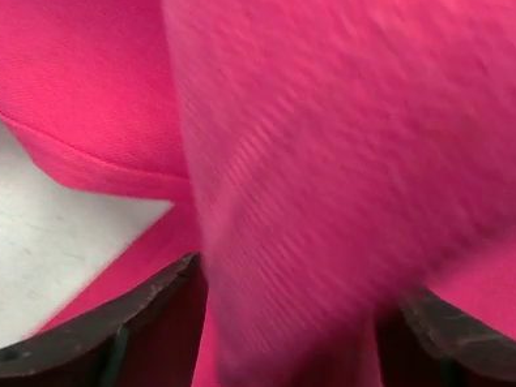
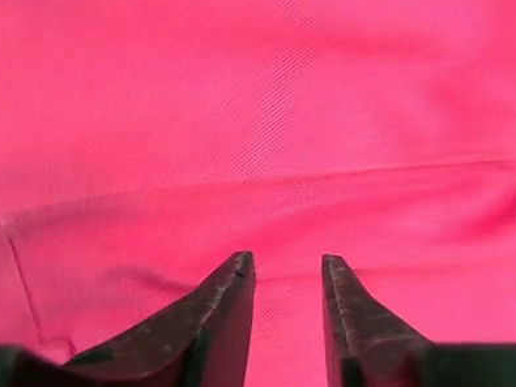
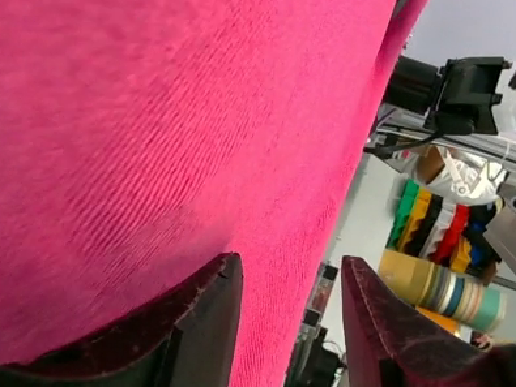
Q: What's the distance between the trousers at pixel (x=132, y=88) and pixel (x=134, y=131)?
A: Close to 0.9 centimetres.
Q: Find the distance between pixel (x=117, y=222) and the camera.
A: It's about 11.0 centimetres away.
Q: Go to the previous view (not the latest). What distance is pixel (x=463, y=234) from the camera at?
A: Somewhere near 22.0 centimetres.
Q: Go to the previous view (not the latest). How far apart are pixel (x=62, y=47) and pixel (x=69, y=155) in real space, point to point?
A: Just about 4.0 centimetres.
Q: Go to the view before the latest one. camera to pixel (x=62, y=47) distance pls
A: Its depth is about 19.7 centimetres.
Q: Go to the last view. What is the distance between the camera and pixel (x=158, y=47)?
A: Approximately 10.5 centimetres.
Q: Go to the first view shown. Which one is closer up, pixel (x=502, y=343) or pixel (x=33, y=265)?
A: pixel (x=502, y=343)
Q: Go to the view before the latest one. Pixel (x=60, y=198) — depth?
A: It's about 20.4 centimetres away.
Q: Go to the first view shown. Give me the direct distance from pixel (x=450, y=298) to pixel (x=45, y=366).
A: It's about 25.3 centimetres.
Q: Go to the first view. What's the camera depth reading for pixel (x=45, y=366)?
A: Pixel (x=45, y=366) sits about 7.2 centimetres away.
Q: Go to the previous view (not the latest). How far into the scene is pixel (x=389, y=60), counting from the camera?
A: Maybe 20.1 centimetres.
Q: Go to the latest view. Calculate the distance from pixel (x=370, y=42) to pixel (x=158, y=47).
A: About 14.7 centimetres, straight-line.
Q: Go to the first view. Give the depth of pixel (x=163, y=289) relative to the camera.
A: The camera is 11.4 centimetres from pixel (x=163, y=289).
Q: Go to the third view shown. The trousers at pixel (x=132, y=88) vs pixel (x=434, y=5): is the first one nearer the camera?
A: yes
